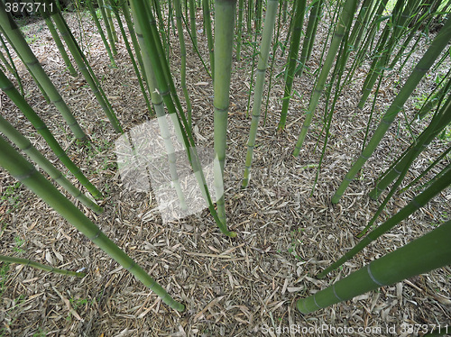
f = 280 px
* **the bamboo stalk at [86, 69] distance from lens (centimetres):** 167
